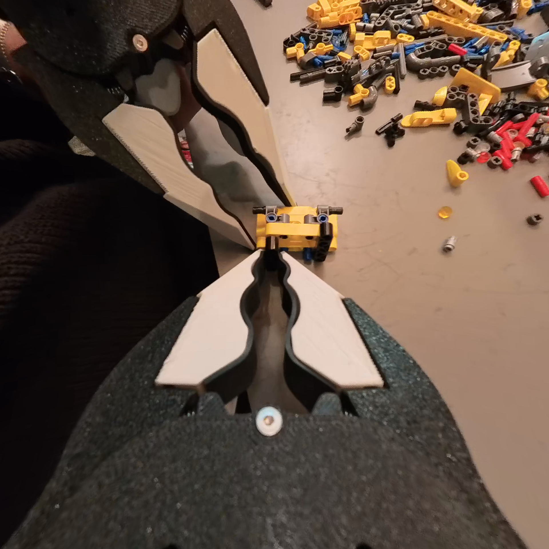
Input: Find the depth of the surface at (x=21, y=117).
Output: Approximately 176 mm.
Input: Depth of the surface at (x=487, y=123) minus depth of the surface at (x=22, y=195)?
Output: Close to 30 mm.
Input: Work out which of the surface at (x=488, y=426) and the surface at (x=102, y=380) is closer to the camera.
Output: The surface at (x=488, y=426) is closer to the camera.
Input: Please report the distance between the lens and the surface at (x=47, y=217).
Output: Its depth is about 147 mm.
Input: Estimate how far from the lens the surface at (x=539, y=269) is.
Output: Around 149 mm.
Input: Please compute the straight-line distance between the surface at (x=21, y=117) and the surface at (x=487, y=123).
Output: My estimate is 358 mm.
